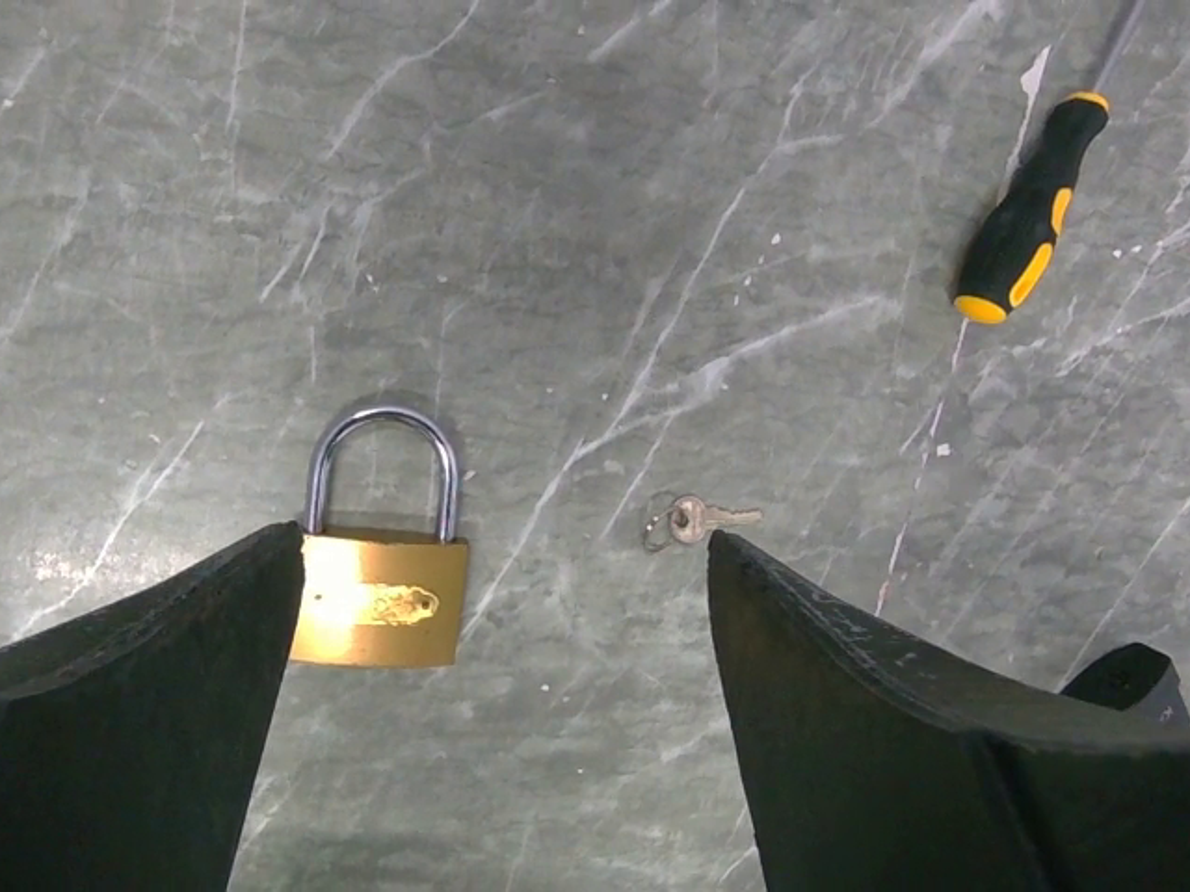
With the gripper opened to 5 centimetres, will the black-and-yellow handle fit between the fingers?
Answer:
yep
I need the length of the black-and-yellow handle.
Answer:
10.5 centimetres
